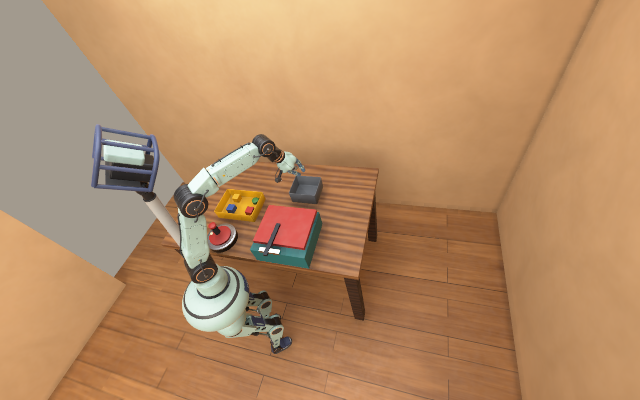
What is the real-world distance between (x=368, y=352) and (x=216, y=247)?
1258mm

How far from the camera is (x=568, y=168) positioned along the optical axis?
1416 mm

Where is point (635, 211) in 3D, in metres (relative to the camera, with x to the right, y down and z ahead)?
(1.072, 0.039, 0.975)

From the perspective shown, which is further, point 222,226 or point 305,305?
point 305,305

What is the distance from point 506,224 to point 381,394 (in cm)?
153.6

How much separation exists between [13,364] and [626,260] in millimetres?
3414

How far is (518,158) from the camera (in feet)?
6.637

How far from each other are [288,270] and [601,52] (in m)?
2.318

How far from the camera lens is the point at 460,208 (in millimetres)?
2569

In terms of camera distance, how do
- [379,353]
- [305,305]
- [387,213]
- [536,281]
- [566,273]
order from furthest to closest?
[387,213] > [305,305] > [379,353] > [536,281] > [566,273]

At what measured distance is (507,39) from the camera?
1492 millimetres

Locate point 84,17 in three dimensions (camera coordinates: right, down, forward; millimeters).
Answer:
(-1662, -1288, 2026)

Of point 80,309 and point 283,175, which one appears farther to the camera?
point 80,309

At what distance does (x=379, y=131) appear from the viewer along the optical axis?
2144 millimetres

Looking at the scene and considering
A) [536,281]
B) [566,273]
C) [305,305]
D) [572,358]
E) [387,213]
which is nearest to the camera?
[572,358]

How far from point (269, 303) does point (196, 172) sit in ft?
6.258

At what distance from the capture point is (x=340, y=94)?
198.6 centimetres

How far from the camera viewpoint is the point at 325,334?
211.3cm

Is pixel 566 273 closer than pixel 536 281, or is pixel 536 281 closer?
pixel 566 273

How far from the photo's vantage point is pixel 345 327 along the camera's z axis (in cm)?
211.9

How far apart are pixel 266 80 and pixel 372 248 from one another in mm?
1588

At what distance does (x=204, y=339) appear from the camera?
2.247 meters

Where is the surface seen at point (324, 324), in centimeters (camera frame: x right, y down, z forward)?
(3.4, 93.6, 215.9)
